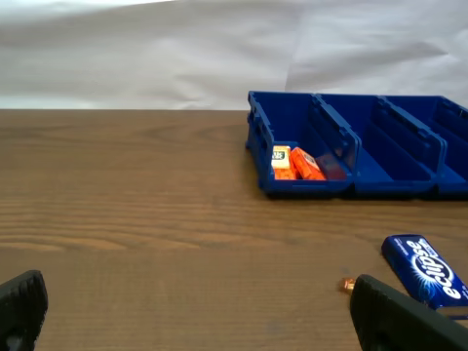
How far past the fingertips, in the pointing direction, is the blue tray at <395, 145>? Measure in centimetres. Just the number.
34.2
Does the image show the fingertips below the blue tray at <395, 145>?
yes
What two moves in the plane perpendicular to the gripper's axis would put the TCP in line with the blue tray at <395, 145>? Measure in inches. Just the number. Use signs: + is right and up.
9.9, -3.1
